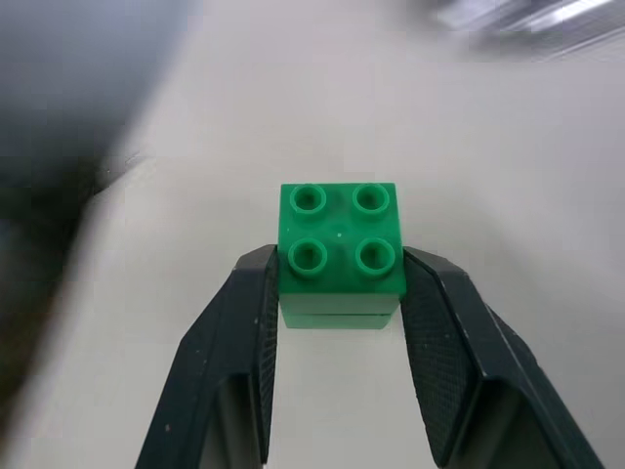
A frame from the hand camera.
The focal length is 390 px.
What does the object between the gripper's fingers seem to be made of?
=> It seems to be made of plastic.
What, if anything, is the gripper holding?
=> The gripper is holding a green toy building block with four round studs on top.
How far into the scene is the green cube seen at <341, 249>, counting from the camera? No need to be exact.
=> 10 cm from the camera.
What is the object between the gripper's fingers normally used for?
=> It is normally used for building toy structures by snapping it together with other pieces.
